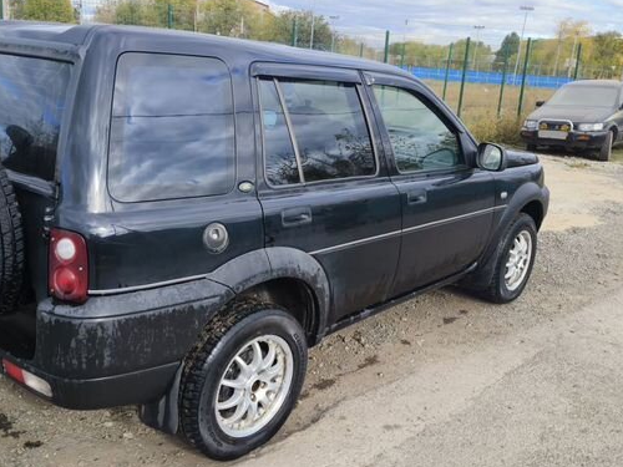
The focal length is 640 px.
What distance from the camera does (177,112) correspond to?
8.69ft

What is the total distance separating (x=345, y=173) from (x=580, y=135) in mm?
11950

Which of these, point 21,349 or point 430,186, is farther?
point 430,186

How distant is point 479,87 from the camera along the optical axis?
58.4 feet

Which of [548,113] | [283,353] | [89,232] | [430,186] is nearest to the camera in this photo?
[89,232]

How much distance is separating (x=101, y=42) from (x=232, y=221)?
88cm

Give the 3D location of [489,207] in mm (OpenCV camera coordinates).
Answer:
(1246, -185, 4510)

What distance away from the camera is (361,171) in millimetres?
3495

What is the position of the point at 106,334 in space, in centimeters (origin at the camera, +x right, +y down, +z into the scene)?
(-77, 38, 242)

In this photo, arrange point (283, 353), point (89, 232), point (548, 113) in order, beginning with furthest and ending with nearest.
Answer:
point (548, 113) → point (283, 353) → point (89, 232)

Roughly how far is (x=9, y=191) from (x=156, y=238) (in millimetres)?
604

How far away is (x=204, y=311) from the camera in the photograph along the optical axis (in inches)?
105

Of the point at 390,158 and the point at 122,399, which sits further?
the point at 390,158

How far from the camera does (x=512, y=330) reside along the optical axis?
4720 millimetres

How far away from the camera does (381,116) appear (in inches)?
144

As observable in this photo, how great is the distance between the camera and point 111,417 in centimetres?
332

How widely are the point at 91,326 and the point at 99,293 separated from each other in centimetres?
13

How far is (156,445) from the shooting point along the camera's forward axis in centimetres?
310

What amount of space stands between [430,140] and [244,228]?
1.73 metres

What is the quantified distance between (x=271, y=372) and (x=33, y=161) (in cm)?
144

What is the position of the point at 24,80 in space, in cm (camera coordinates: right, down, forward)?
(-123, -66, 273)

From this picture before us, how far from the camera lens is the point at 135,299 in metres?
2.48

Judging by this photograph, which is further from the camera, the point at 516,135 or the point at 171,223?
the point at 516,135
